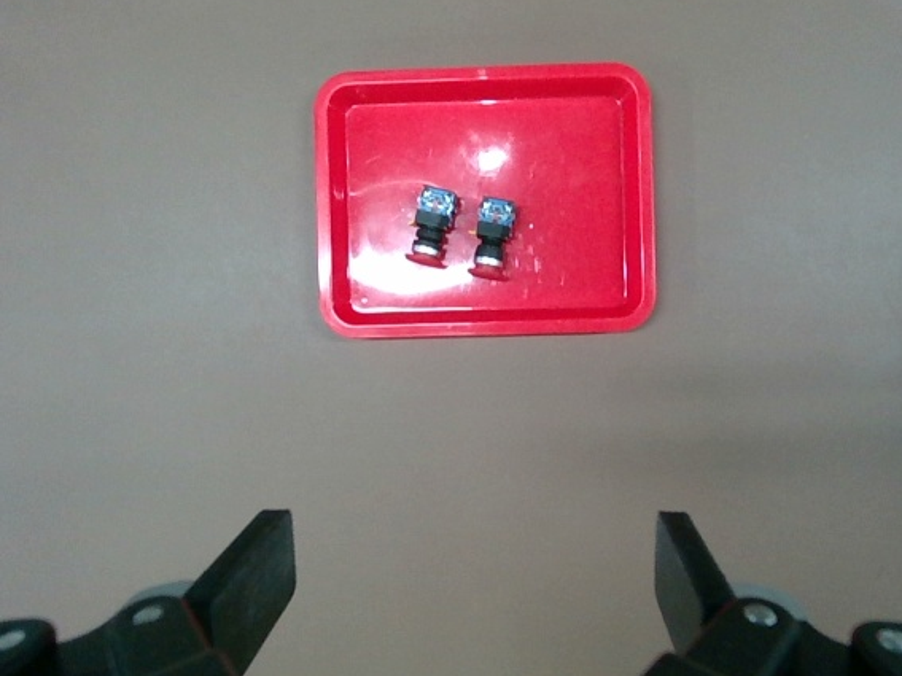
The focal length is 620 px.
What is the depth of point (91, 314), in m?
0.640
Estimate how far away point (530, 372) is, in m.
0.636
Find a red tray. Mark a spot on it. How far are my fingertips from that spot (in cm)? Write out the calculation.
Where the fingertips would meet: pixel (475, 550), depth ≈ 16.4 cm
Red tray: pixel (552, 139), depth ≈ 63.4 cm
Forward = object depth - fingertip depth = 63.4 - 16.4 = 47.0 cm
Right of the fingertips ≈ 5.0 cm
Down from the fingertips ≈ -24.5 cm
Total distance = √(forward² + right² + down²) = √(47.0² + 5.0² + (-24.5)²) = 53.2 cm
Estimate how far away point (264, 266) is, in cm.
63.9
